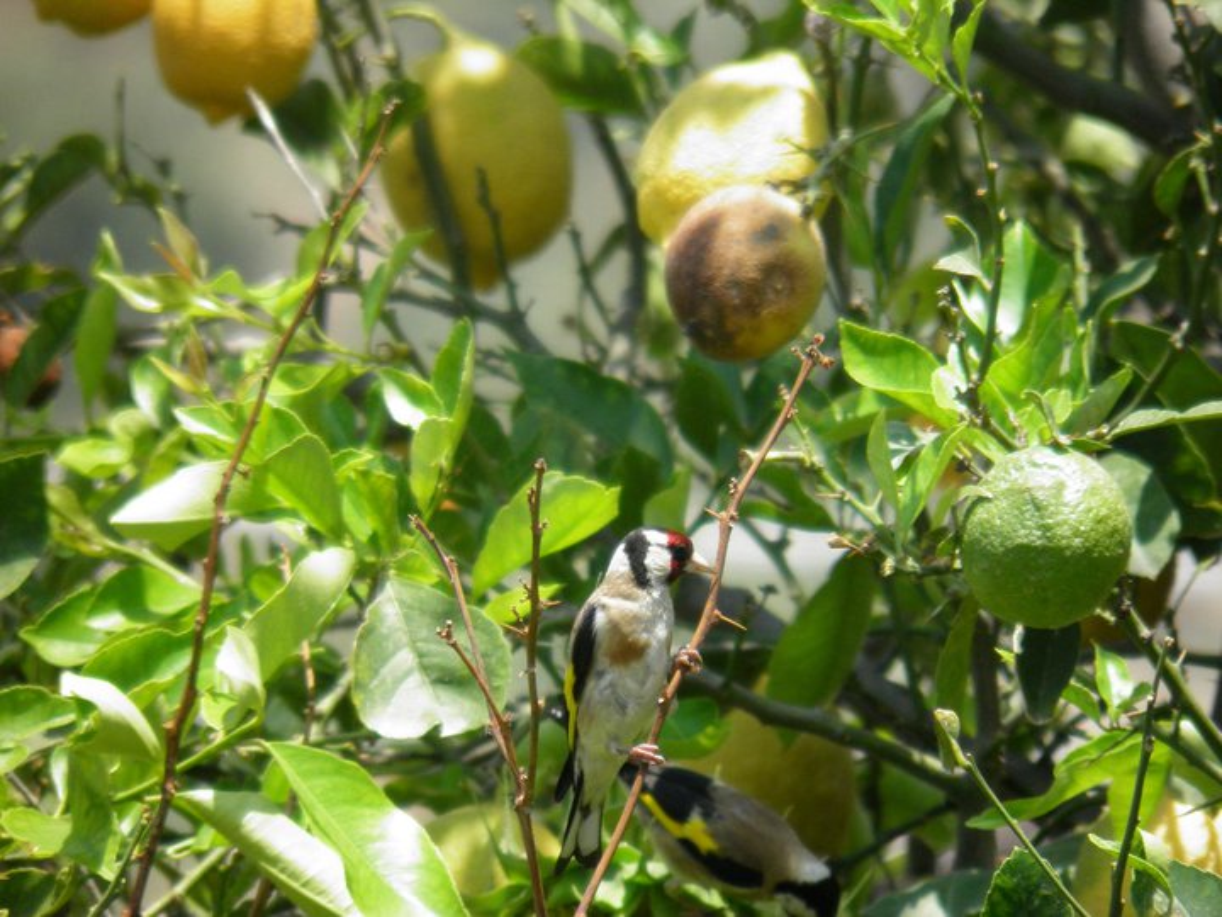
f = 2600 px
- depth at the thin bare twig located at 219,527: 32.9 inches
- depth at the thorny stem located at 494,714: 31.8 inches
- depth at the bird with red face mask located at 616,675: 39.7 inches
- depth at pixel 786,213: 38.2 inches
- depth at pixel 1075,591: 32.7 inches
- depth at pixel 891,545: 35.9 inches
- pixel 608,80 camera distance: 45.9 inches
- est. distance the thorny stem located at 494,714 to the thin bare twig located at 219,527: 4.3 inches
